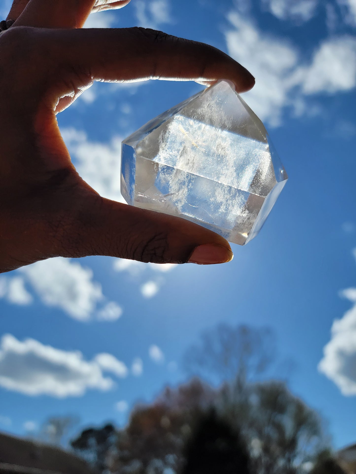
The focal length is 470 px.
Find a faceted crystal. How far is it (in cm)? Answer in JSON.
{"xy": [205, 164], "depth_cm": 15.6}
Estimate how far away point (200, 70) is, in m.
0.164
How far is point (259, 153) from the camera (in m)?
0.159
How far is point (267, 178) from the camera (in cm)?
16.0
